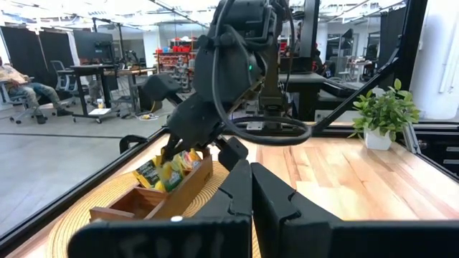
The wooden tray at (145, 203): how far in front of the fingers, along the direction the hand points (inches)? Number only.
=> 8.3
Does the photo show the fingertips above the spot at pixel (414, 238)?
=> yes
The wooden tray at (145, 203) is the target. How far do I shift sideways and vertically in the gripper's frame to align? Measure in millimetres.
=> 148 to the left, 181 down
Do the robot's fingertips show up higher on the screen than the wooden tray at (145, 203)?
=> yes
